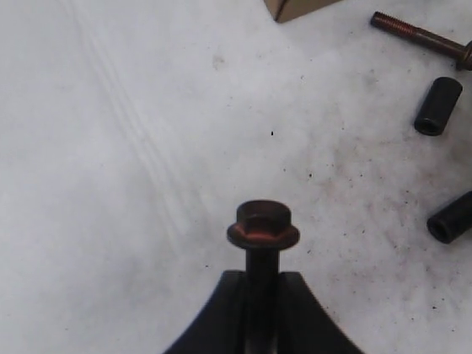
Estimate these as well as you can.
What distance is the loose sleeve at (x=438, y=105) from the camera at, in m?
0.252
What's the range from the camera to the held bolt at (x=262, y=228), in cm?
10.1
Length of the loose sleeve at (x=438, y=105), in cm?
3.7
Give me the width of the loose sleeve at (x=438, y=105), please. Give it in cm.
1.8
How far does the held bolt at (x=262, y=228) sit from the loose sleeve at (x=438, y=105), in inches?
7.7
